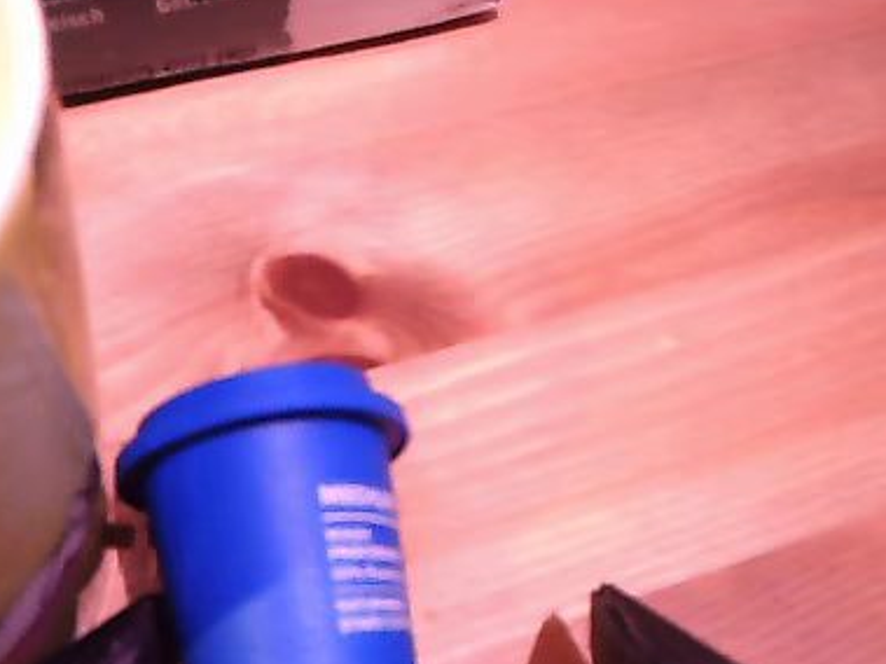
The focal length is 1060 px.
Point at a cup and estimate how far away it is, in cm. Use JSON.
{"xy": [260, 475], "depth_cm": 11.7}
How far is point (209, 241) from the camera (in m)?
0.175
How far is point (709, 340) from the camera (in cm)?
16.8
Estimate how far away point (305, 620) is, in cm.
11.2
